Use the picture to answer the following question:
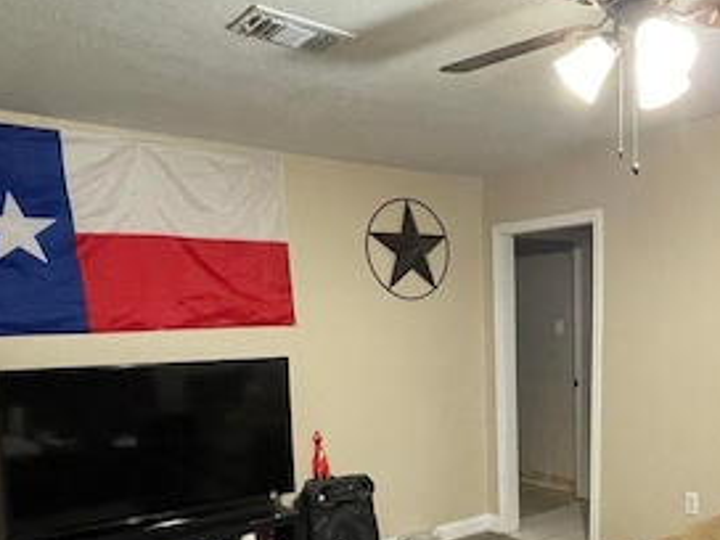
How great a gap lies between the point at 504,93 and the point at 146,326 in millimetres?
2026

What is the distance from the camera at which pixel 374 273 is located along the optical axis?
422cm

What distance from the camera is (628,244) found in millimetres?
3542

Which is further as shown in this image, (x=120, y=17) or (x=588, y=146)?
(x=588, y=146)

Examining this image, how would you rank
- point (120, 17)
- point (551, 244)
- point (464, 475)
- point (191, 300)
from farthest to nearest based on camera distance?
1. point (551, 244)
2. point (464, 475)
3. point (191, 300)
4. point (120, 17)

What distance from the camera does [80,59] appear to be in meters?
2.73

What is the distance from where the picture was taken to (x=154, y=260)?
3.61m

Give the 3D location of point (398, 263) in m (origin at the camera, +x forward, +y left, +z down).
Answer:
(4.30, -0.28, -0.01)

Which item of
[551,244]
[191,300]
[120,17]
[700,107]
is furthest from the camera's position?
[551,244]

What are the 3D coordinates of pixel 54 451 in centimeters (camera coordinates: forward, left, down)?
(303, 123, 79)

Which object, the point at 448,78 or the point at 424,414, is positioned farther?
the point at 424,414

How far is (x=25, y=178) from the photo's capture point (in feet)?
11.2

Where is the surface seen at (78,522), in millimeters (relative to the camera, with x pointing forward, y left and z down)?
(3048, 1175, 1114)

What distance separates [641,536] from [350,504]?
165 centimetres

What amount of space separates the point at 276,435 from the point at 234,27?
6.21 ft

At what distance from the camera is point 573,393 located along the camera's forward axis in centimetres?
523

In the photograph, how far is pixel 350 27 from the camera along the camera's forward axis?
232 cm

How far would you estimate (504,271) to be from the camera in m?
4.46

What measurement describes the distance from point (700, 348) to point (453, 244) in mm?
1814

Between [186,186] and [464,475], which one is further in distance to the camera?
[464,475]

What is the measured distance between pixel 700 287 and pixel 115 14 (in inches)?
103

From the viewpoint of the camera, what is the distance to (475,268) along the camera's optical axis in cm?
459

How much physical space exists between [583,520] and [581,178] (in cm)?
243
